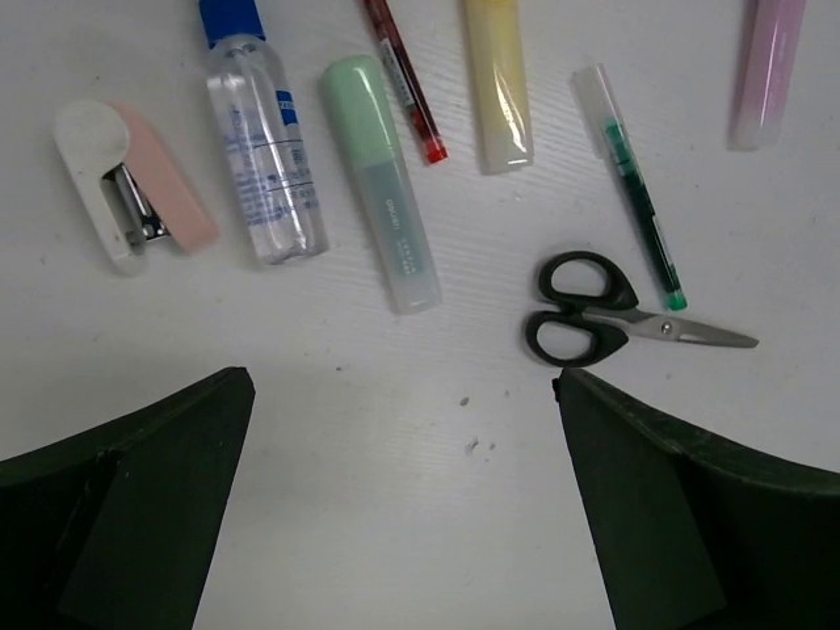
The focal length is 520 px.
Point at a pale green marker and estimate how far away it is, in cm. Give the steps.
Pixel: (381, 184)
Edge pixels: (345, 58), (412, 313)
Size in pixels = √((412 − 345)² + (313 − 58)²) = 264 px
Real size ≈ 12.0 cm
Distance = focal length × real size / size in pixels = 520 × 12.0 / 264 = 23.6 cm
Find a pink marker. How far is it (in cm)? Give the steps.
Pixel: (767, 67)
Edge pixels: (746, 69), (790, 78)
Size in pixels = √((790 − 746)² + (78 − 69)²) = 45 px
Real size ≈ 2.3 cm
Distance = focal length × real size / size in pixels = 520 × 2.3 / 45 = 26.6 cm
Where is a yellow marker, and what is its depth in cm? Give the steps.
Pixel: (496, 79)
Edge pixels: (472, 88), (526, 82)
Size in pixels = √((526 − 472)² + (88 − 82)²) = 54 px
Real size ≈ 2.5 cm
Distance = focal length × real size / size in pixels = 520 × 2.5 / 54 = 24.1 cm
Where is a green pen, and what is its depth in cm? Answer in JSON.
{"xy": [641, 197], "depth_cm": 27.1}
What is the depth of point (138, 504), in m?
0.092
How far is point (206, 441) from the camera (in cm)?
12.0
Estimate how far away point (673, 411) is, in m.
0.313
